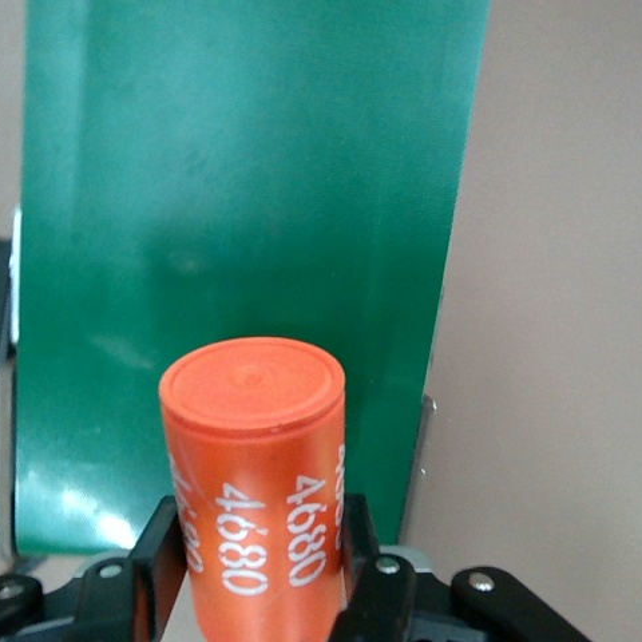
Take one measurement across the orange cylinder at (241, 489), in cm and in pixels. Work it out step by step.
Physical span ≈ 4.3 cm
Endpoints: (176, 490), (343, 489)
Span in the image = sqrt((343 - 176)^2 + (490 - 489)^2) = 167 px
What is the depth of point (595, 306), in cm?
27.8
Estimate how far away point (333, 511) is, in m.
0.136
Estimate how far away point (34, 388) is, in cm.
18.6
